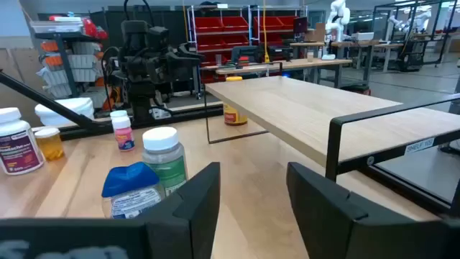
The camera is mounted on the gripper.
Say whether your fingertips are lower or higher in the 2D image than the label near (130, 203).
higher
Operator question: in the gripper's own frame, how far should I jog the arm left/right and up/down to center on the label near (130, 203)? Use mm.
129 mm to the left / 120 mm down
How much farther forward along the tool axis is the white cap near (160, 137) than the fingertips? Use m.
around 0.203 m
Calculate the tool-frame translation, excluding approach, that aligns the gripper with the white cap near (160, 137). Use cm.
10.9 cm to the left / 6.7 cm down
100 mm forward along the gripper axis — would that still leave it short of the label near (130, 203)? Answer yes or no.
yes
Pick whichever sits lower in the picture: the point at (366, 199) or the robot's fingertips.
the point at (366, 199)
